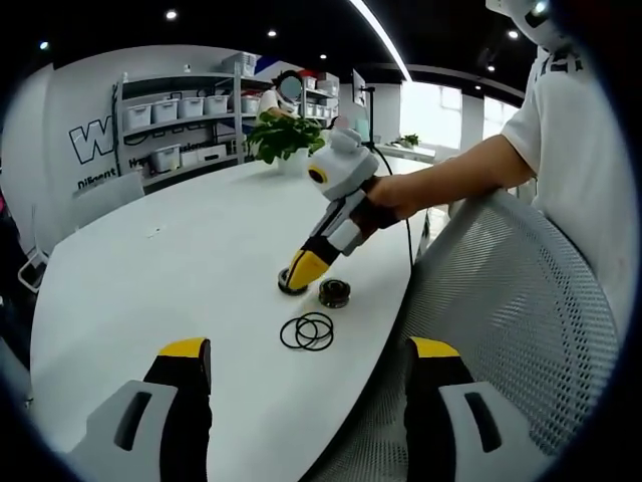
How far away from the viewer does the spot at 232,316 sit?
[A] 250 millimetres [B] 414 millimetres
A
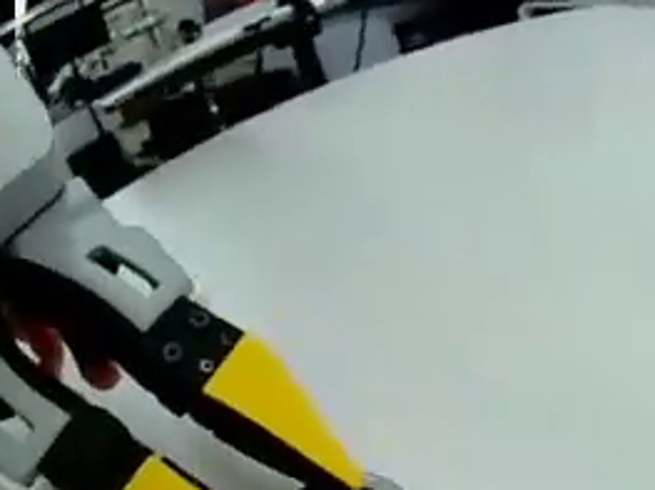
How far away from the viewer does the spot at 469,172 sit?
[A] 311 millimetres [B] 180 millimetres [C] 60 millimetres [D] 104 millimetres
A
